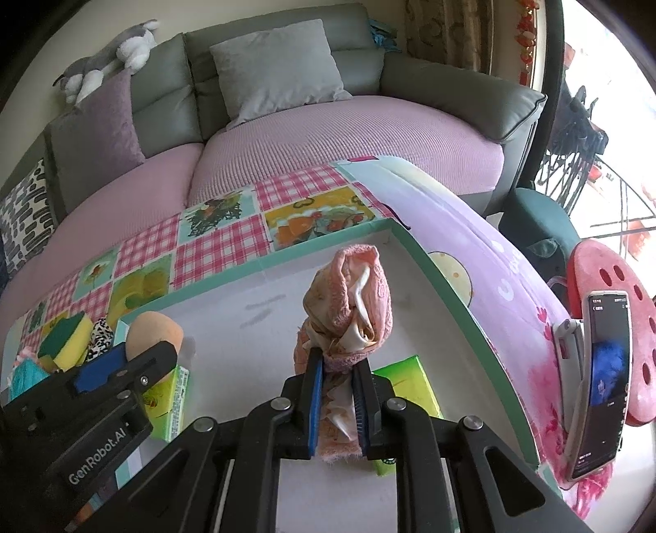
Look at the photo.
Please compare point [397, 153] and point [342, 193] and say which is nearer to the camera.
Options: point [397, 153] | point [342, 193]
point [342, 193]
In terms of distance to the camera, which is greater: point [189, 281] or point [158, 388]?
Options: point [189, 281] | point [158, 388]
point [189, 281]
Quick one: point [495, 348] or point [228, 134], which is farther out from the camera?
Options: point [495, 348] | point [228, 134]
point [228, 134]
